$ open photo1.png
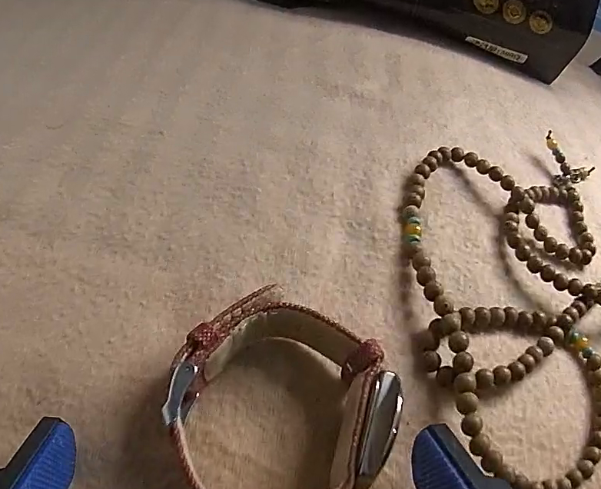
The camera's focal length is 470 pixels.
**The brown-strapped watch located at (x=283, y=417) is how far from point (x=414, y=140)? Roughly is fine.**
Approximately 14 cm.

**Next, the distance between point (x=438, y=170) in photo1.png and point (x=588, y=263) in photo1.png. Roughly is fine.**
Approximately 8 cm.

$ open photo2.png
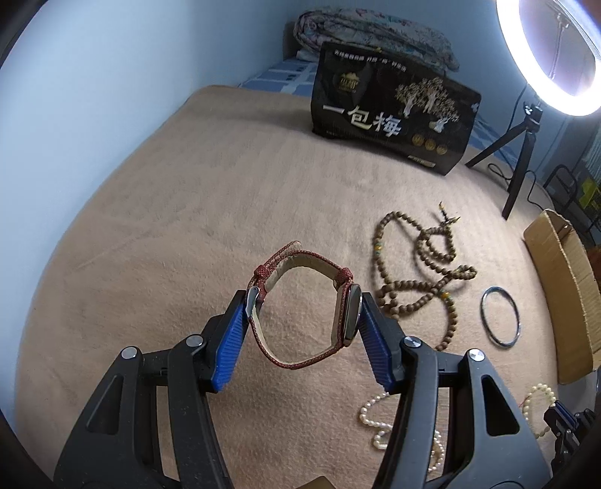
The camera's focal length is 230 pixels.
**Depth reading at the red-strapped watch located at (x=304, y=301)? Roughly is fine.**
Approximately 16 cm.

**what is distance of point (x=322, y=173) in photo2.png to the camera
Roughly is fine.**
Approximately 26 cm.

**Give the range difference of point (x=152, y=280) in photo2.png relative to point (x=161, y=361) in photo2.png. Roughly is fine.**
Approximately 9 cm.

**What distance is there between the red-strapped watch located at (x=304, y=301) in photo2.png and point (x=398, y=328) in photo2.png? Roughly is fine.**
Approximately 9 cm.

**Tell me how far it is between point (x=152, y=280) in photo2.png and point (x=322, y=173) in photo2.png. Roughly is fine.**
Approximately 21 cm.

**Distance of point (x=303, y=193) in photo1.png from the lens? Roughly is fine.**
Approximately 17 cm.

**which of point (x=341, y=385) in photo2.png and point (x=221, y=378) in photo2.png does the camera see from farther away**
Point (x=341, y=385) in photo2.png.

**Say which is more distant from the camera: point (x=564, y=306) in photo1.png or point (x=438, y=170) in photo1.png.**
Point (x=438, y=170) in photo1.png.

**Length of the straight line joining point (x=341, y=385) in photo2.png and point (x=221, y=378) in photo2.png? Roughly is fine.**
Approximately 10 cm.

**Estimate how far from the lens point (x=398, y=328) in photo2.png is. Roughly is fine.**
Approximately 8 cm.

